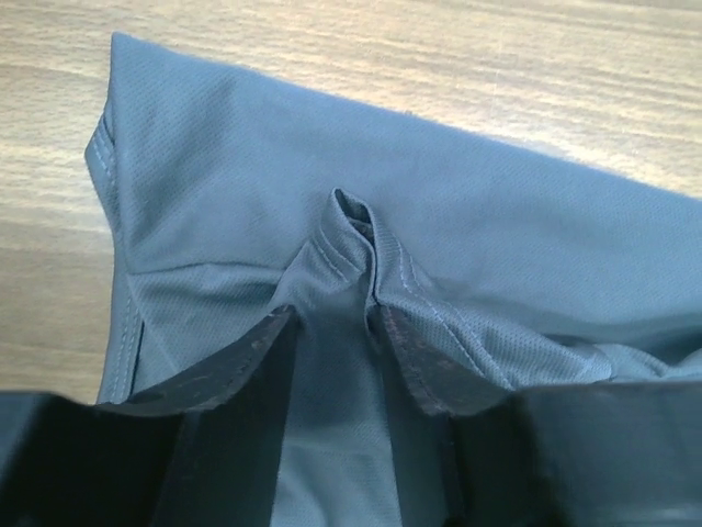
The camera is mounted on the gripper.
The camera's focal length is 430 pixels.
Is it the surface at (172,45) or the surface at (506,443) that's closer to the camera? Closer: the surface at (506,443)
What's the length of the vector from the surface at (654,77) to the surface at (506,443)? Estimated: 19.2 cm.
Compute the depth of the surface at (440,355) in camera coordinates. 9.9 cm, roughly.
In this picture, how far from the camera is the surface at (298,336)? Estimated at 16.0 cm.
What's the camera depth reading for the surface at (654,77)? Looks like 17.0 cm.
